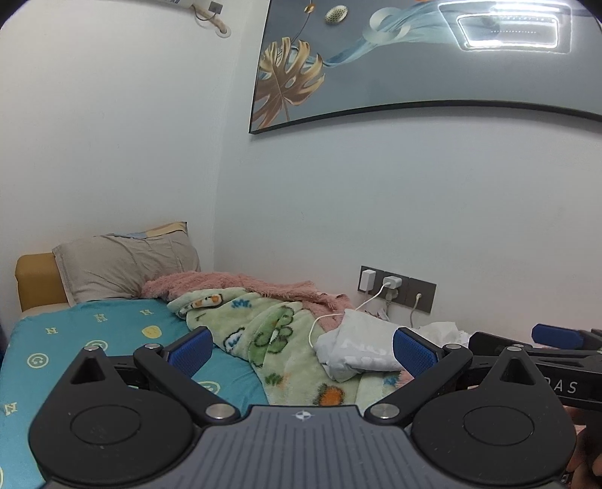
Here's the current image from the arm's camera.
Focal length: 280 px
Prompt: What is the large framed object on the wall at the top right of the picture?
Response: It is a framed picture with a glossy surface that reflects a light.

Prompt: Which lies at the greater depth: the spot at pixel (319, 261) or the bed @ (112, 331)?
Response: When the spot at pixel (319, 261) and the bed @ (112, 331) are compared by camera distance, the farther is the spot at pixel (319, 261).

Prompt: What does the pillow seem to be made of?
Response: Soft fabric

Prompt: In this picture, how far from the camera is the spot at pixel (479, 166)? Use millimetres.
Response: The camera sees the spot at pixel (479, 166) at a depth of 612 mm.

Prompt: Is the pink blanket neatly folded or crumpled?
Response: Crumpled

